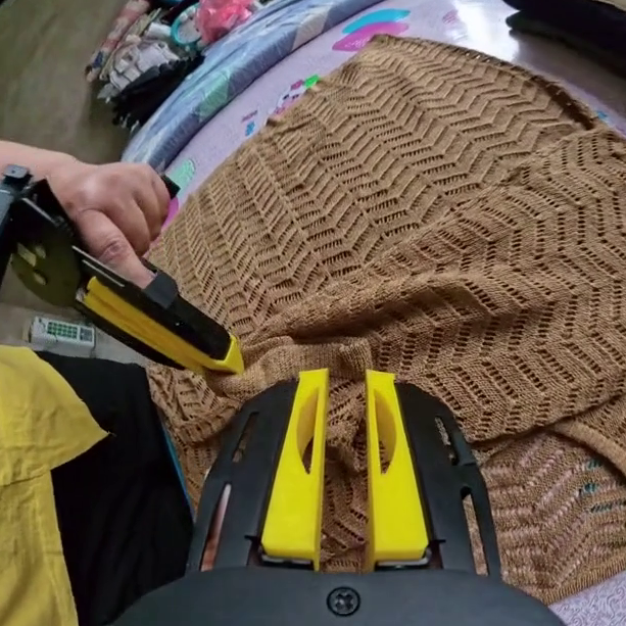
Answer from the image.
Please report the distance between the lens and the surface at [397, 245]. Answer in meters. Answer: 0.217 m
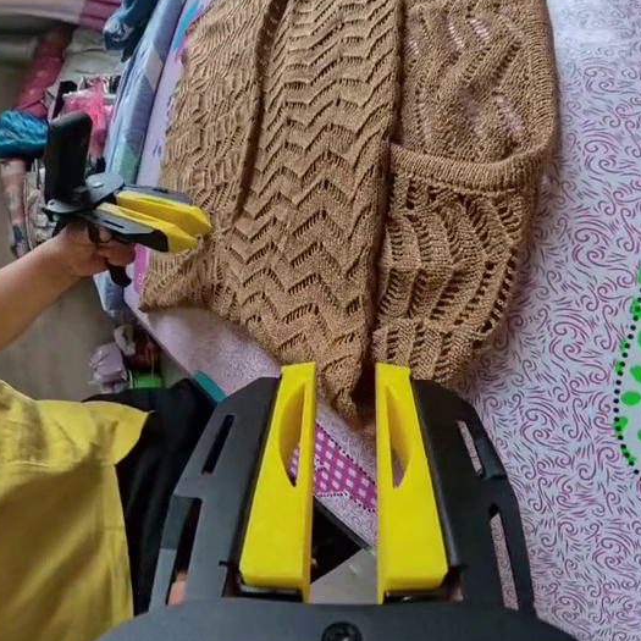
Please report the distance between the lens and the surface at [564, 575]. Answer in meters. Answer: 0.115 m
